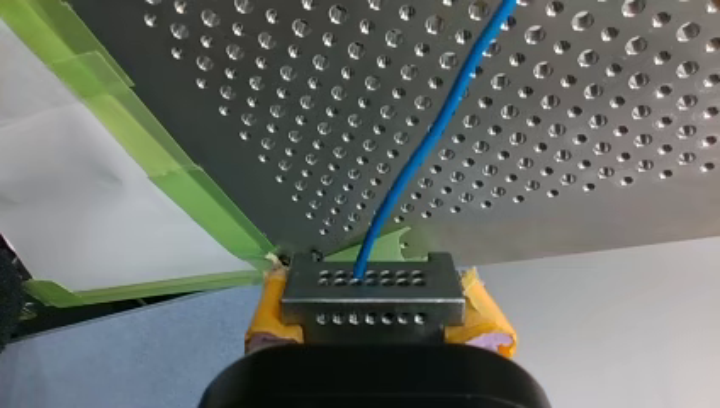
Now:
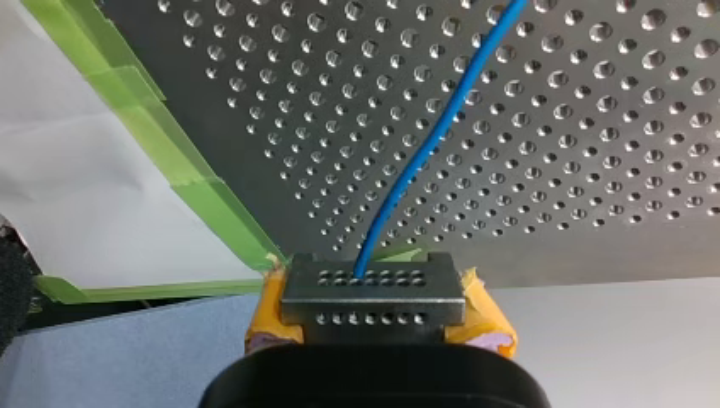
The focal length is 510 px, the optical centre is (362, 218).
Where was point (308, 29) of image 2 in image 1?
out of view
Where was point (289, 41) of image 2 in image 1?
[252, 12]
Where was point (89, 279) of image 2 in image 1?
[82, 281]
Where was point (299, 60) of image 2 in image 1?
[265, 32]
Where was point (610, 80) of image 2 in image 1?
[590, 32]
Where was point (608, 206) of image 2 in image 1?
[597, 169]
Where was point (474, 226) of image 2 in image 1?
[462, 200]
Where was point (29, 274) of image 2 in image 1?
[19, 279]
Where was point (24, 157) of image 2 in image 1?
out of view
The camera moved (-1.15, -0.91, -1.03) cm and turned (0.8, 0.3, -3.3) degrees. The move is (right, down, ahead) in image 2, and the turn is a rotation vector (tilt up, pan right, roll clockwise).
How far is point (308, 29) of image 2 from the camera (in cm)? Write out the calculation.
Same point in image 1: out of view, so can't triangulate
Depth ≈ 24.8 cm
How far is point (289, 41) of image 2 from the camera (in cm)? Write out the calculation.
Same point in image 1: (252, 12)
Lens distortion: small
With the camera's turn undone = (252, 12) rotated by (-0.8, -0.3, 3.3) degrees = (262, 14)
Disparity in x = 262 - 289 = -27 px
Pixels from centre = 262 - 362 = -100 px
Depth = (focal length * move right - pixels from centre * move ahead) / disparity = (510 * (-1.15) - (-100) * (-1.03)) / (-27) = (-586.5 - 103) / (-27) = -689.5 / (-27) = 25.5 cm
